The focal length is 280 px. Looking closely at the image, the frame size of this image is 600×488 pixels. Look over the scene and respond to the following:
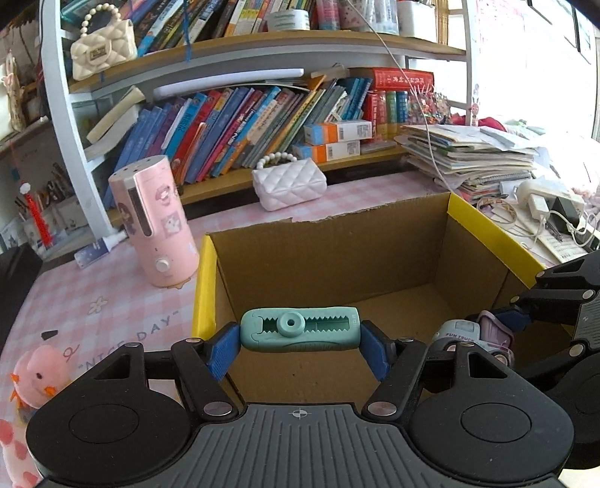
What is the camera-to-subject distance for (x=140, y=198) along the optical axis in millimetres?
272

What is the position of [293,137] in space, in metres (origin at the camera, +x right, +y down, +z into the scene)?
(-0.018, -0.264, 0.571)

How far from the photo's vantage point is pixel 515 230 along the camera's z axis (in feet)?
1.241

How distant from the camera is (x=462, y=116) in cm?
62.6

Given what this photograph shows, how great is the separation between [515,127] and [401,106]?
0.878 meters

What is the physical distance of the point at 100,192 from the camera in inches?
18.32

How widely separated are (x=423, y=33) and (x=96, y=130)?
28.17 inches

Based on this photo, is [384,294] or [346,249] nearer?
[346,249]

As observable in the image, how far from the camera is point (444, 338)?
0.147m

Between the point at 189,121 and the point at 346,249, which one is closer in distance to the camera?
the point at 346,249

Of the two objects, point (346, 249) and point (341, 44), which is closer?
point (346, 249)

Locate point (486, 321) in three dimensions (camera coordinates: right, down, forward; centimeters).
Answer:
(11.8, 4.0, 14.8)

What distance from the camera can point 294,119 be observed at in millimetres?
548

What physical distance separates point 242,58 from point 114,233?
1.492 ft

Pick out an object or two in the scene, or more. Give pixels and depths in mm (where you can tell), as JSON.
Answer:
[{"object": "white quilted purse", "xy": [289, 184], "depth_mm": 474}, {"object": "pink plush toy", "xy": [38, 372]}, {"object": "pink cylindrical appliance", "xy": [156, 222], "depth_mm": 298}, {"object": "open cardboard box", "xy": [326, 263], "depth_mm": 260}, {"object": "teal plastic utility knife case", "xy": [300, 329], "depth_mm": 138}]

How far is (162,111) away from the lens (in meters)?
0.452

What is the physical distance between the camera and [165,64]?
1.270ft

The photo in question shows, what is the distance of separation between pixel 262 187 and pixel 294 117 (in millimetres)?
198
